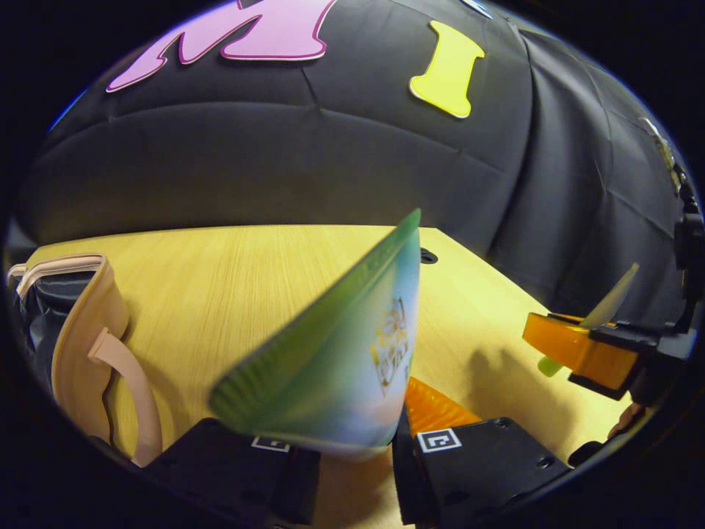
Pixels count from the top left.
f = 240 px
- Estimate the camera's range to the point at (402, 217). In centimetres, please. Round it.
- 48 centimetres
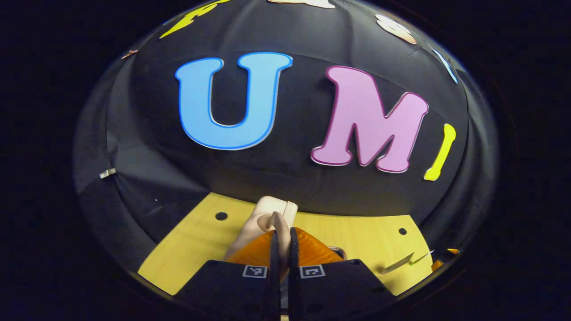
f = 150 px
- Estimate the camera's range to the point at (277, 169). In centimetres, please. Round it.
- 42 centimetres
